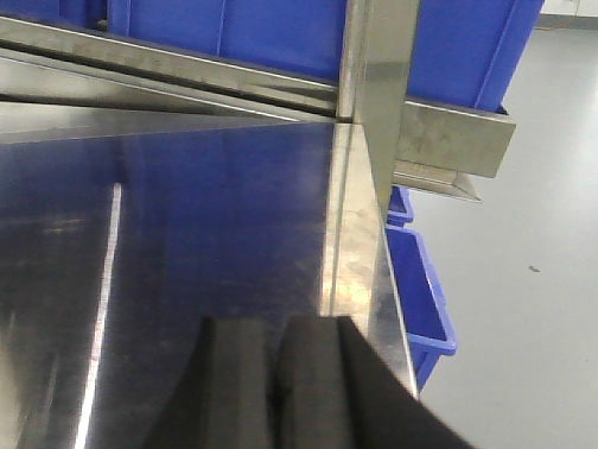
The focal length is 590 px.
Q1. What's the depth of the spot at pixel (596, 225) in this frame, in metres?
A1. Roughly 2.193 metres.

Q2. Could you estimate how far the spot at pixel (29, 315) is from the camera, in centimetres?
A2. Roughly 30.1 centimetres.

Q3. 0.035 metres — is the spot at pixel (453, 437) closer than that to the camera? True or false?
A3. False.

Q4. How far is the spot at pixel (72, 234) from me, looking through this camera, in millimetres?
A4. Roughly 374 millimetres.

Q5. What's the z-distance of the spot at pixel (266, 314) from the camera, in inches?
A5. Roughly 12.7 inches.

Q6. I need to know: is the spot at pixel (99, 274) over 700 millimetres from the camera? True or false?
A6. False.

